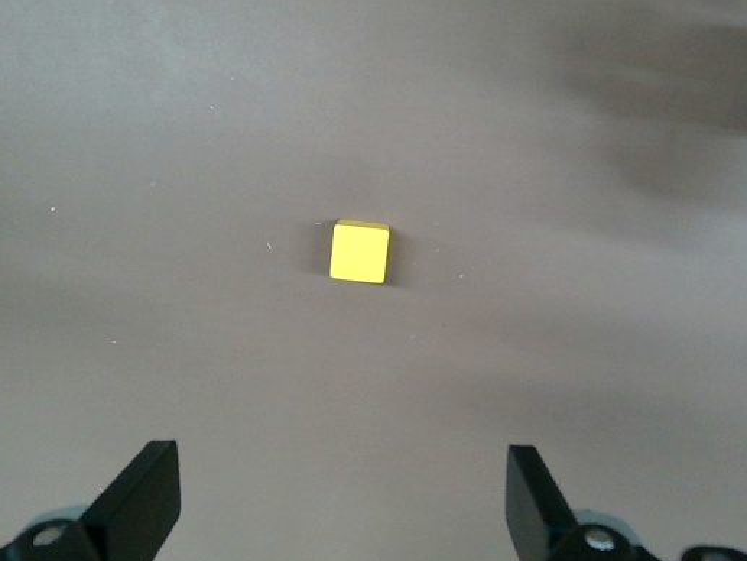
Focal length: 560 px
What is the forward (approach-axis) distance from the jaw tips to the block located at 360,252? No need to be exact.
35 centimeters
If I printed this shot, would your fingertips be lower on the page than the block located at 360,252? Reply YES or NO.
YES
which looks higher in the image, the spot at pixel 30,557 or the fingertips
the fingertips
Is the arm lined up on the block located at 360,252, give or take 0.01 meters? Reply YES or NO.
NO
